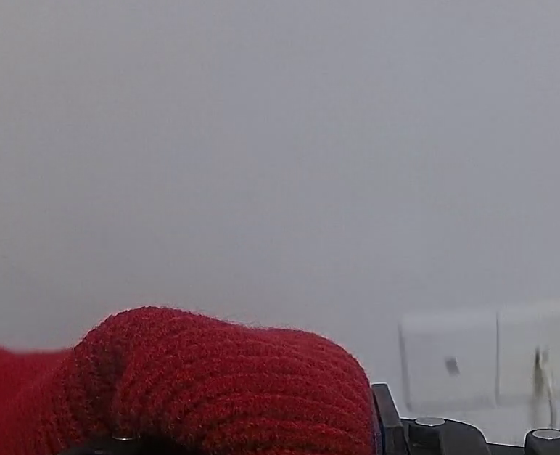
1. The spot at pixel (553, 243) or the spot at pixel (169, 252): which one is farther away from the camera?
The spot at pixel (169, 252)
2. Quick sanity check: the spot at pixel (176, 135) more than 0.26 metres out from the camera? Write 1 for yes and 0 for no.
1
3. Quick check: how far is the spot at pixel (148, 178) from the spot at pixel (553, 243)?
0.332 metres
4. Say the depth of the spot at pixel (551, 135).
0.369 metres
